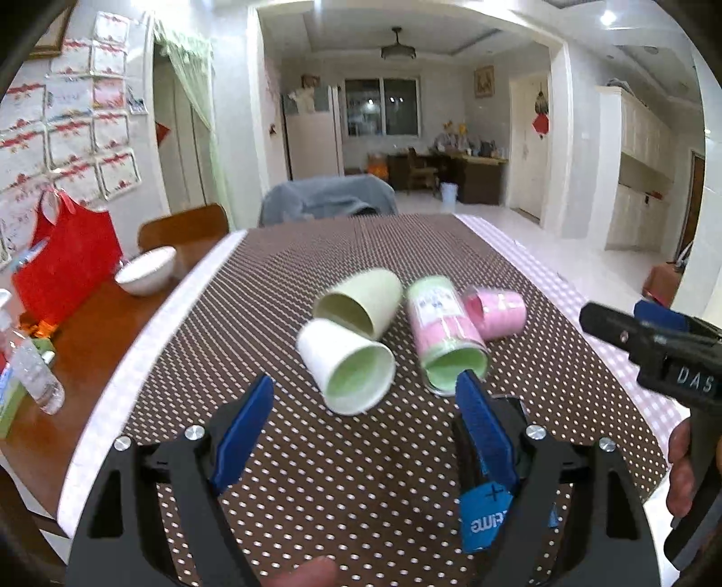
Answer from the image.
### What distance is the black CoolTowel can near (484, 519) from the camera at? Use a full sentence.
The black CoolTowel can near (484, 519) lies at roughly 112 mm from the camera.

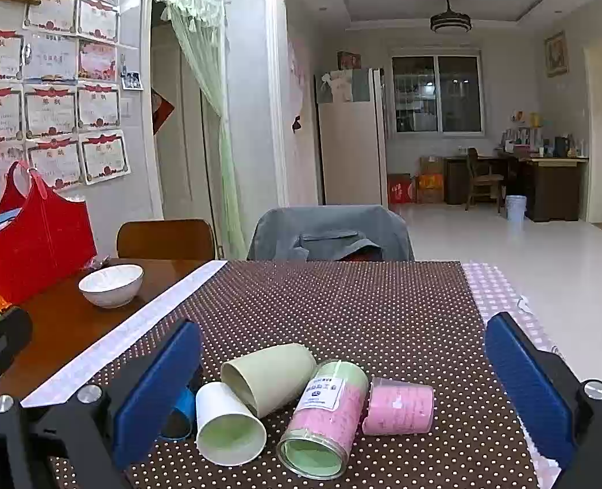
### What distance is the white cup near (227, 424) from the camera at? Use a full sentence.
The white cup near (227, 424) lies at roughly 340 mm from the camera.

